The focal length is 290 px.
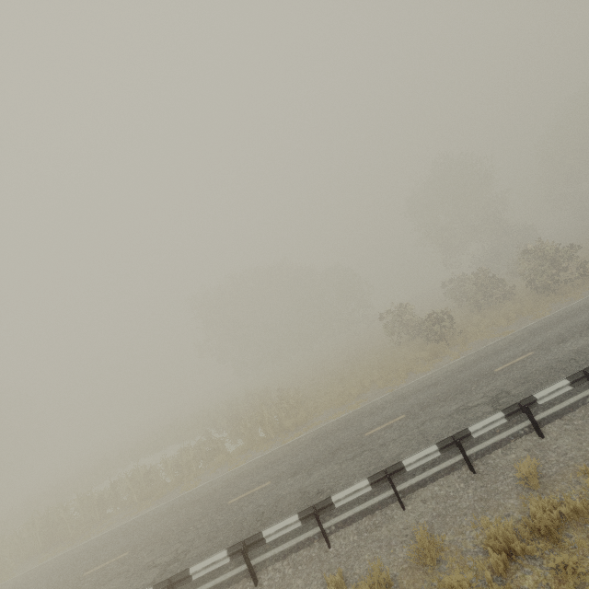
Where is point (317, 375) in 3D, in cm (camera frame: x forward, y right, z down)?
(2805, 223, 776)

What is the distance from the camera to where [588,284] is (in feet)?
58.6

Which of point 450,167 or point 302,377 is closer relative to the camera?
point 302,377

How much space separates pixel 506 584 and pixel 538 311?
58.2 ft

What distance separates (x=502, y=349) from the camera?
1382cm

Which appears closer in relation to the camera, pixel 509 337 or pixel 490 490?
pixel 490 490

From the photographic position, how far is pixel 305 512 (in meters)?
7.59

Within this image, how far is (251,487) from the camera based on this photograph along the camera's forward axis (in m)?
11.7

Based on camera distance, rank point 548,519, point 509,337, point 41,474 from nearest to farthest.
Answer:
point 548,519
point 509,337
point 41,474

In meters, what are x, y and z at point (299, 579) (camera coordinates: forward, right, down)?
(6.76, 0.12, 6.54)

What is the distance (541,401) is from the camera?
794 centimetres

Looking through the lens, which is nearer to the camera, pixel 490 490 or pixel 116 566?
pixel 490 490

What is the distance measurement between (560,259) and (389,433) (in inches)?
680

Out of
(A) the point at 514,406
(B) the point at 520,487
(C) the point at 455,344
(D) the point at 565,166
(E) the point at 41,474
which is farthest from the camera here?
(E) the point at 41,474

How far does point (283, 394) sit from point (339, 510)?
14.6m
